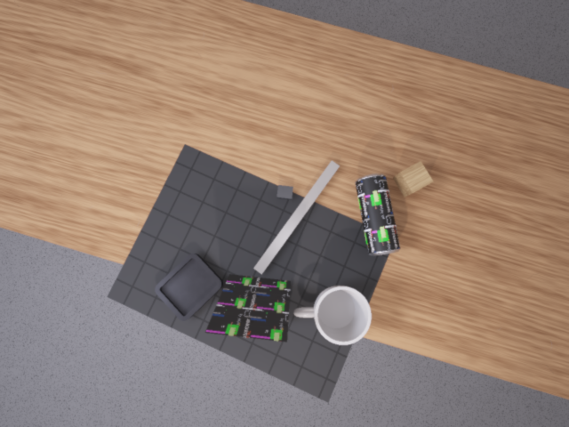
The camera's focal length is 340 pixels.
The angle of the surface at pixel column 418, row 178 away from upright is 90 degrees.
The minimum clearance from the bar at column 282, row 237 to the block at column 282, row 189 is 1.7 cm.
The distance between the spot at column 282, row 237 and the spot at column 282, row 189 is 8.4 cm.
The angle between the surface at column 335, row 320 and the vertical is 90 degrees.
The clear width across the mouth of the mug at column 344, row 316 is 7.8 cm.
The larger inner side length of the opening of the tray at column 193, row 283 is 7.8 cm.
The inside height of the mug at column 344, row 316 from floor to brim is 6.8 cm.
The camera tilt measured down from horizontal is 83 degrees.
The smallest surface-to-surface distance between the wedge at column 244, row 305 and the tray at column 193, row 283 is 0.9 cm.
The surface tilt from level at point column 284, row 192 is 1 degree.
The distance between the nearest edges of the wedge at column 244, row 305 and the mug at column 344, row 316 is 0.9 cm.
